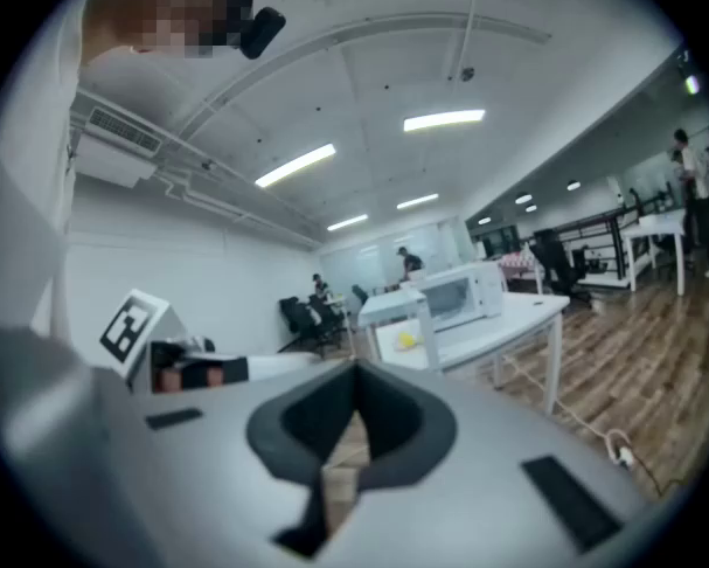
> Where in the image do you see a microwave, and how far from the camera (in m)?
[467, 295], 0.80 metres
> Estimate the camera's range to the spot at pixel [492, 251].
3.33 metres
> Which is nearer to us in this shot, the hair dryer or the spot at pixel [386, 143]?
not in frame
